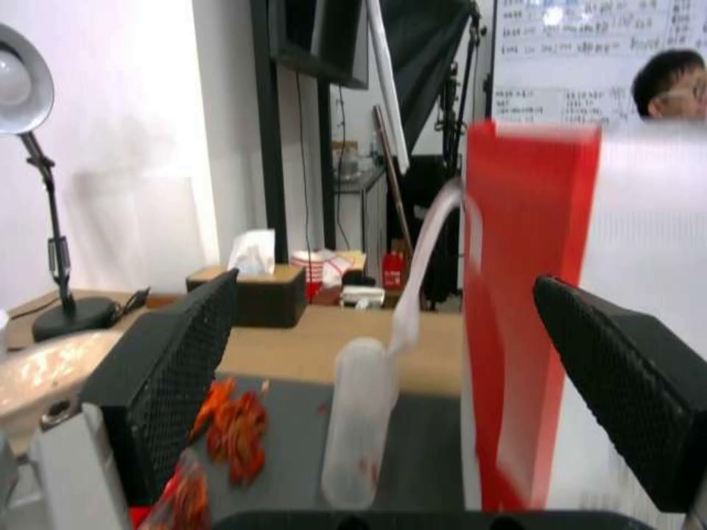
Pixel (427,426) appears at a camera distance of 48.9 centimeters.
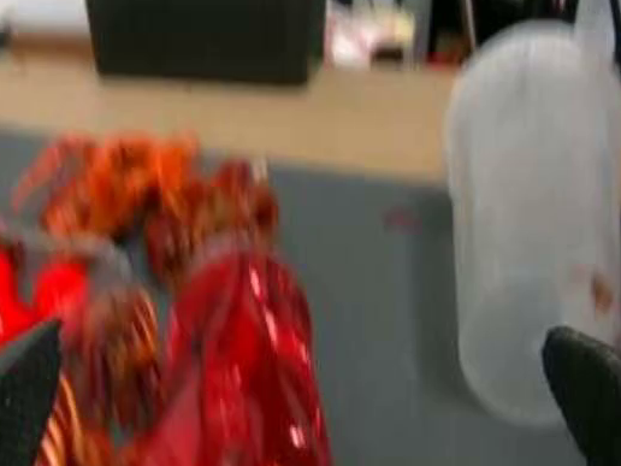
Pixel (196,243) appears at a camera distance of 26.9 centimeters.
